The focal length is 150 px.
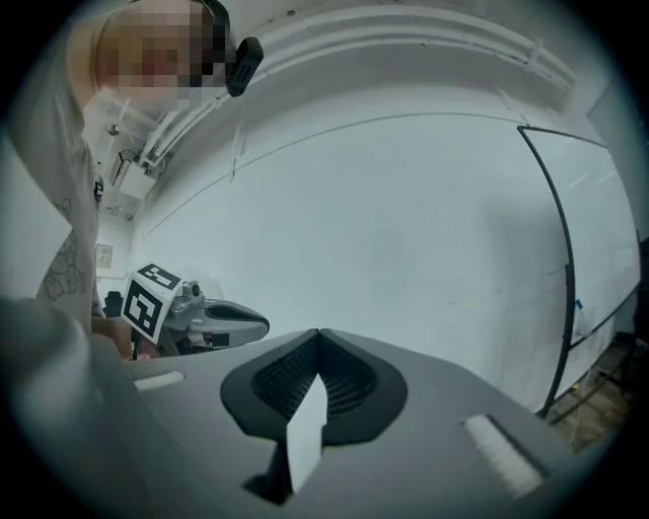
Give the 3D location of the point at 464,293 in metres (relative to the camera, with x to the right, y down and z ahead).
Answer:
(0.594, 0.156, 0.506)

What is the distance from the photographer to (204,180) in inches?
45.46

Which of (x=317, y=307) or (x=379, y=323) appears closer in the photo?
(x=379, y=323)

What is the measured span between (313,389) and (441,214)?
3.098 ft

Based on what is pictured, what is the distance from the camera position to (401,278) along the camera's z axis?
1.971 ft

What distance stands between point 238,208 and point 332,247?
71.6cm

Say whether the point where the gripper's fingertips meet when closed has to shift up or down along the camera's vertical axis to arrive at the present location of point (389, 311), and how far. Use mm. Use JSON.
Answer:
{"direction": "down", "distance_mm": 178}

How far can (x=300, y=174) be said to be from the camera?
819 millimetres

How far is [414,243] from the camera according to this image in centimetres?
60.1

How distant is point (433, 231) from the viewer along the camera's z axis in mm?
580

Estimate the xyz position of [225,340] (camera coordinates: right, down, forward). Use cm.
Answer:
(-12.5, 10.5, 15.9)

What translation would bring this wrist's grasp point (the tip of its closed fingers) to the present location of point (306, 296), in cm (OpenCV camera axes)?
(-7.9, 13.6, 60.6)

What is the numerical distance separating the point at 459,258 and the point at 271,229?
3.083 ft

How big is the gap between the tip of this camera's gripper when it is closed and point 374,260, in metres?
0.583

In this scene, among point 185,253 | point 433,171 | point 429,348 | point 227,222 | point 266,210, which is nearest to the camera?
point 429,348

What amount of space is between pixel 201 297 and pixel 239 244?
789mm

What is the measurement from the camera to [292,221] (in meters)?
0.788

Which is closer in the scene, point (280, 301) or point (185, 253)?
point (280, 301)

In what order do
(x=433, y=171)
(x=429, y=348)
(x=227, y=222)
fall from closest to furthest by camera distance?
1. (x=429, y=348)
2. (x=433, y=171)
3. (x=227, y=222)

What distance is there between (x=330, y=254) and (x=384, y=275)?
260 mm

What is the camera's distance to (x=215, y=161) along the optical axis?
3.823ft

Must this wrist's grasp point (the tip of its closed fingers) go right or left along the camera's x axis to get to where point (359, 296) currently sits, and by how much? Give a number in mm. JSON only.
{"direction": "right", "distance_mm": 157}

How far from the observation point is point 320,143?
31.97 inches

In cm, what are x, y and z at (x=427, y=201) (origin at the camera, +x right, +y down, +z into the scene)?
(46.8, -25.5, 60.1)

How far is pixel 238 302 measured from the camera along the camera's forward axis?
32.86 inches

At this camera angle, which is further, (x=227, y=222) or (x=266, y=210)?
(x=227, y=222)

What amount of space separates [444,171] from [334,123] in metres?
0.736
